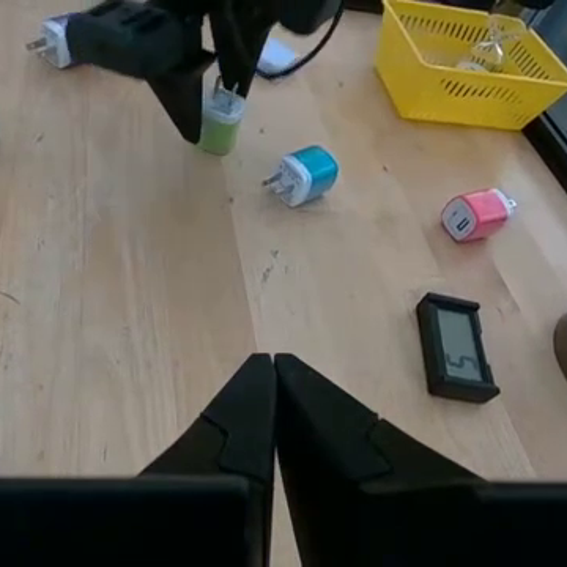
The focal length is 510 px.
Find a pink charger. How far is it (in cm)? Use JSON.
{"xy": [476, 211], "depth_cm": 34.7}
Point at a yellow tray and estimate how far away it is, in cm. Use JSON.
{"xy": [430, 33], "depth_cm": 49.3}
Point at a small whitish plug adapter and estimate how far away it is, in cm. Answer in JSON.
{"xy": [49, 46], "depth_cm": 38.3}
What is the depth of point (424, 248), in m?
0.356
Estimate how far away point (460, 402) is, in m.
0.287
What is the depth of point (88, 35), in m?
0.252
